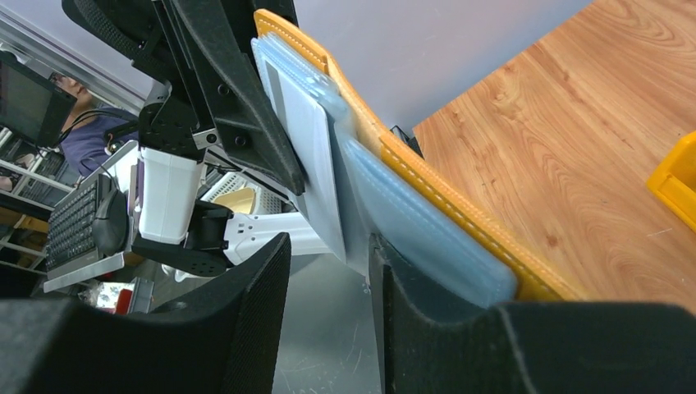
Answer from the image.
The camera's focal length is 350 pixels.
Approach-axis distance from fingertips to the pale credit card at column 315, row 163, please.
16 millimeters ahead.
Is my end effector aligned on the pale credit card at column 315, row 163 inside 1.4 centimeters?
Nope.
